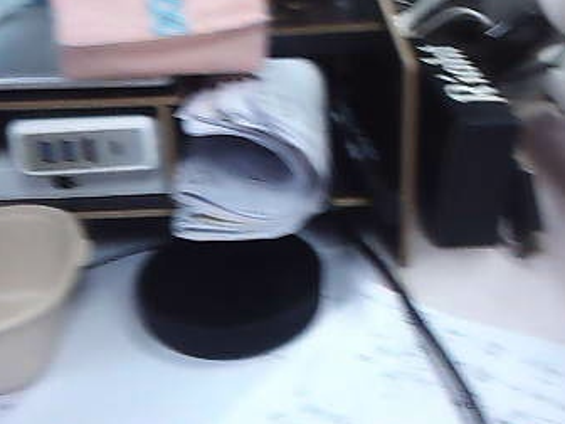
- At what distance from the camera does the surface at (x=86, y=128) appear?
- 40.1 cm.
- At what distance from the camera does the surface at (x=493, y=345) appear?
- 37.4 cm.
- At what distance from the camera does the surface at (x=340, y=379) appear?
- 35.7 cm.
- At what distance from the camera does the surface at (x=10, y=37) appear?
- 44.9 cm.
